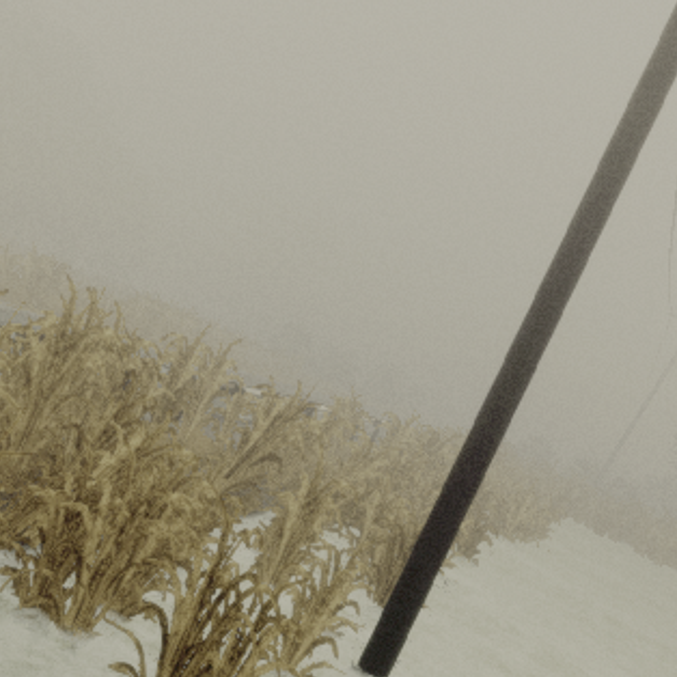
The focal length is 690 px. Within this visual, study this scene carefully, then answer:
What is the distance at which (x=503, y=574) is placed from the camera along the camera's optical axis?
657 inches

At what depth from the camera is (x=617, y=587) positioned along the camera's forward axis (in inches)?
885

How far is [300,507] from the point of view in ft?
24.4

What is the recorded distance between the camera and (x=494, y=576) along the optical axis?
16.0 metres

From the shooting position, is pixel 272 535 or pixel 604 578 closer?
pixel 272 535

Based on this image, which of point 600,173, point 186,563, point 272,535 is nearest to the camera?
point 186,563

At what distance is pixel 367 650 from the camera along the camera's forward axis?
21.1 ft

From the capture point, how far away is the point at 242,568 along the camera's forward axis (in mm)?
8556

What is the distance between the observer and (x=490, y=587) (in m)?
14.8

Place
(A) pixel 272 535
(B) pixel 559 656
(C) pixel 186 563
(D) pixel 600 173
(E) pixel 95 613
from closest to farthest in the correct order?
(E) pixel 95 613 → (C) pixel 186 563 → (D) pixel 600 173 → (A) pixel 272 535 → (B) pixel 559 656

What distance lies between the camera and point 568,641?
1331cm

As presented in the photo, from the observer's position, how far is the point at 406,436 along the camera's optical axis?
16.3 metres

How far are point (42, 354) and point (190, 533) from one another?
2230mm

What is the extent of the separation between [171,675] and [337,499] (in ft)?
20.9

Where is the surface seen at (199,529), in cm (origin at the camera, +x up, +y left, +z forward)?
(-171, 127, 595)

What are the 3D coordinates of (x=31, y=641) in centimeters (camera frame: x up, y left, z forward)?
(-225, 227, 468)

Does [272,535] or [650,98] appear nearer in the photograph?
[650,98]

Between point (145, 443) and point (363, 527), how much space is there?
554cm

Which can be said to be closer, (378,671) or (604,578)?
(378,671)

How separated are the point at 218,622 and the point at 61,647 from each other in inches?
60.1

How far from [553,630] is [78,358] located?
11.0 meters
